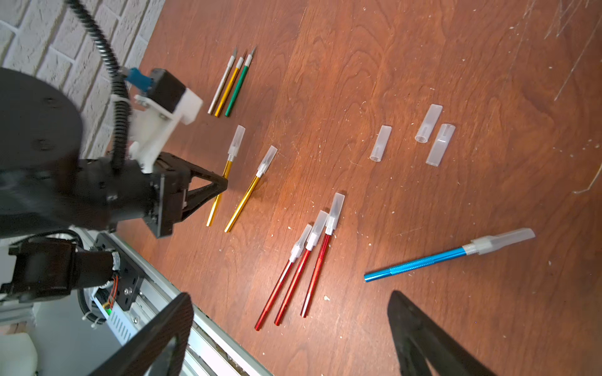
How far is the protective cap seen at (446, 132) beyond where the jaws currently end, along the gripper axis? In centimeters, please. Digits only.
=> 15.4
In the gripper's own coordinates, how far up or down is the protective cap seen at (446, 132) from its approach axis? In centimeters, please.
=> up by 3.6
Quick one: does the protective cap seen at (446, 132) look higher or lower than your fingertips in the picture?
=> higher
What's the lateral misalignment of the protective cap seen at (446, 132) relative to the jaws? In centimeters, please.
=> right by 15.7
